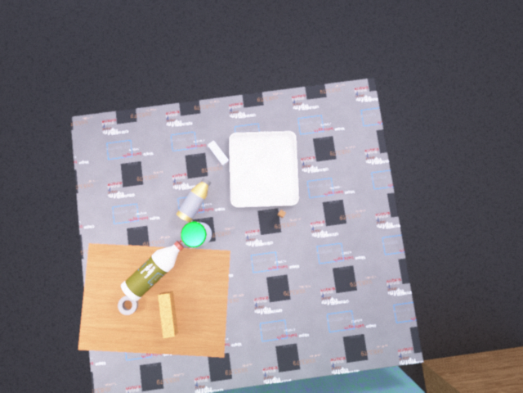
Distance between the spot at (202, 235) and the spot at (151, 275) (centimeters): 19.9cm
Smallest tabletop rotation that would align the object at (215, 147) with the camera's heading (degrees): 37 deg
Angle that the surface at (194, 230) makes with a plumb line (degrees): 90 deg
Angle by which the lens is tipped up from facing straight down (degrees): 6 deg
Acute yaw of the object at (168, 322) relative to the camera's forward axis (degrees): 9 deg
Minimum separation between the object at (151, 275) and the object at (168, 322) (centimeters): 3.0cm
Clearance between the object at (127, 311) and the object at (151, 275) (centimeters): 1.1cm
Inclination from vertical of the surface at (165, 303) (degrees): 90 deg
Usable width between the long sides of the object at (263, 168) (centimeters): 20.7cm
